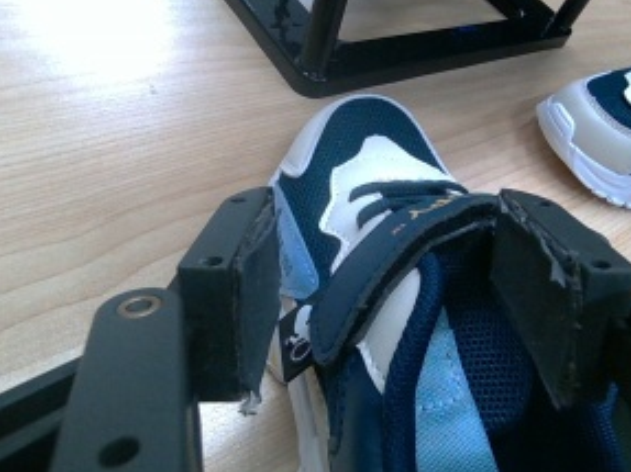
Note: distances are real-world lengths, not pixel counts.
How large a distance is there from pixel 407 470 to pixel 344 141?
12.6 cm

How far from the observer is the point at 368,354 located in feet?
0.35

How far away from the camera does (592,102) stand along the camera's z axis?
0.26 meters

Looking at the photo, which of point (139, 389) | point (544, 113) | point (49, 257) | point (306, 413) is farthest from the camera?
point (544, 113)

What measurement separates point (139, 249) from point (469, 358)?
138 millimetres

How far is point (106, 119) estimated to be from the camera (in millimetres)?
231

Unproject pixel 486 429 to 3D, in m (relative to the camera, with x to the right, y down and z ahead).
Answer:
(0.043, 0.048, 0.116)

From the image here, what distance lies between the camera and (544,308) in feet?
0.28

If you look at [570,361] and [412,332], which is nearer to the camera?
[570,361]

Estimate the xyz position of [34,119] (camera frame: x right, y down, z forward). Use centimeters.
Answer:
(-12.4, -5.2, 22.2)

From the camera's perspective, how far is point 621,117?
252 millimetres

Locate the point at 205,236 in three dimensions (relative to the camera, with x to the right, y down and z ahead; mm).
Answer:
(-20, 0, 90)

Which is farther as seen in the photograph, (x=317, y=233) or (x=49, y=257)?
(x=49, y=257)

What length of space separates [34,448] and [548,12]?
452mm

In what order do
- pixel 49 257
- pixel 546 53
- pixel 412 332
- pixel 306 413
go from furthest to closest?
1. pixel 546 53
2. pixel 49 257
3. pixel 306 413
4. pixel 412 332

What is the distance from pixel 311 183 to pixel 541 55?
11.55 inches

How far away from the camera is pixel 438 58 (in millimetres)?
309

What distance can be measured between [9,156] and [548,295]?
21.4 cm

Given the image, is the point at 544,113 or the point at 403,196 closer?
the point at 403,196

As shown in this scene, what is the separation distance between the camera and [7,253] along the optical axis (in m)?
0.18

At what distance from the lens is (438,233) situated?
102 millimetres

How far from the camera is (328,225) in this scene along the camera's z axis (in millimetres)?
158

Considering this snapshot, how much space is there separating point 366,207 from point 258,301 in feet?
0.24
